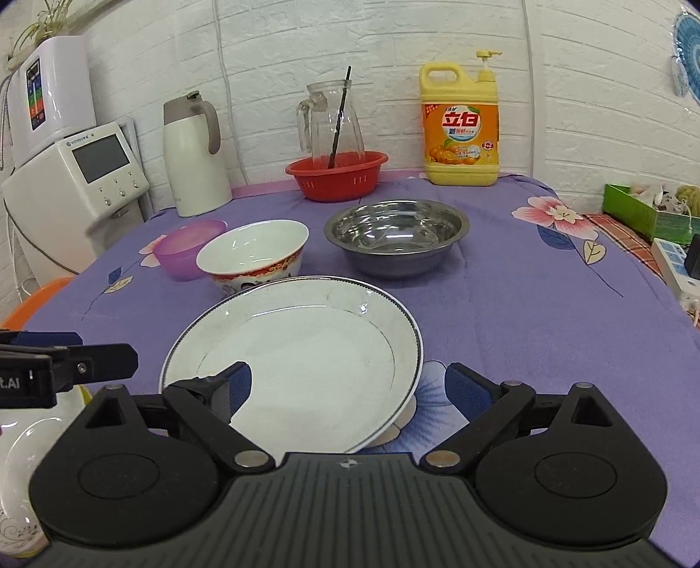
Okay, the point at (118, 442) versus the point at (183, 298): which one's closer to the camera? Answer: The point at (118, 442).
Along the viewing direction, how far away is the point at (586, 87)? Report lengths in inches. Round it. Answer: 19 in.
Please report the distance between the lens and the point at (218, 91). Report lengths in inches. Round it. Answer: 23 in.
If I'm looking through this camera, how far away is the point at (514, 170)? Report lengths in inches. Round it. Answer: 25 in.
